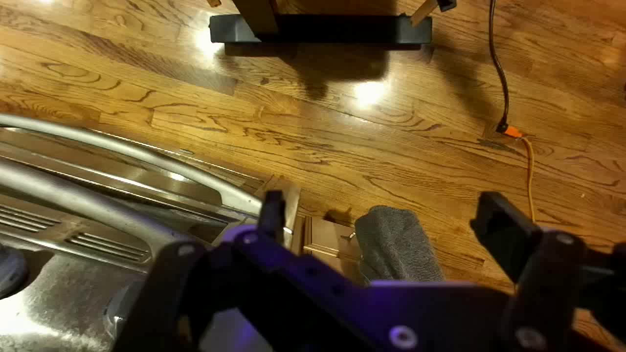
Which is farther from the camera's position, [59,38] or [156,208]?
[59,38]

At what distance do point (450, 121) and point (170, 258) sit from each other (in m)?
1.23

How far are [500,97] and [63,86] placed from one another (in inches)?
56.96

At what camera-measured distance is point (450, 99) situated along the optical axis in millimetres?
1202

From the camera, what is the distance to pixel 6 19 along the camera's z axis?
115.0cm

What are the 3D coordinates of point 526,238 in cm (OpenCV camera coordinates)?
(7.4, 2.2, 12.5)

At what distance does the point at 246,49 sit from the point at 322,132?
0.36 meters

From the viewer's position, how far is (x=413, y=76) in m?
1.19

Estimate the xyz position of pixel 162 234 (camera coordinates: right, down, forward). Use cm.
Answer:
(-16.0, 6.1, 37.7)

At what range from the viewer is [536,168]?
122.9 cm

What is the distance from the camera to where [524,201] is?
1.24 m

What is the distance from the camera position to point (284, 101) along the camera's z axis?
1197mm

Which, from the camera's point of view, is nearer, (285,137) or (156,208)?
(156,208)

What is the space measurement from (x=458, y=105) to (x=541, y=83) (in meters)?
0.28

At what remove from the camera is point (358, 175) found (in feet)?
4.05

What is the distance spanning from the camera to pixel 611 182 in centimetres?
123.4
